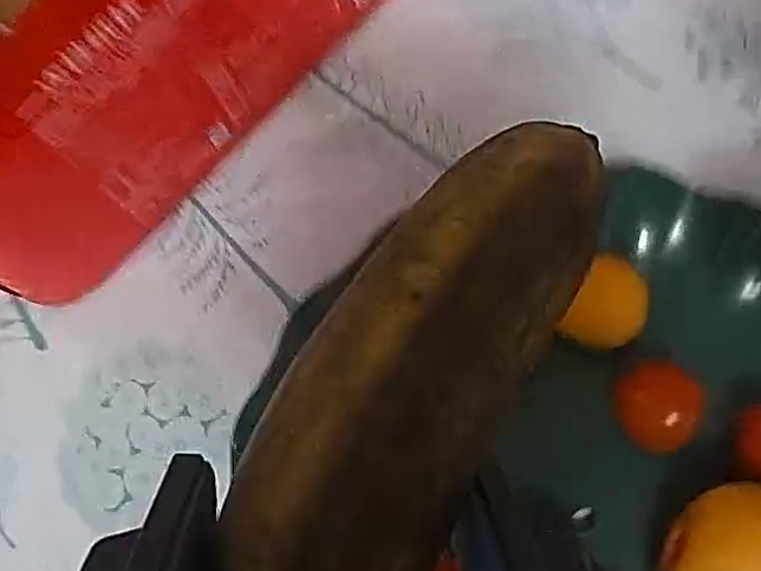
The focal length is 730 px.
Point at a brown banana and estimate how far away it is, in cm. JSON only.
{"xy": [375, 432], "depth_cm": 9.8}
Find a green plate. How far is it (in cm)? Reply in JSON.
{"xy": [742, 309], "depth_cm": 22.7}
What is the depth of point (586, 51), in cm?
29.7
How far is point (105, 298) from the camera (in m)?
0.324
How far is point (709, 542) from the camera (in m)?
0.175
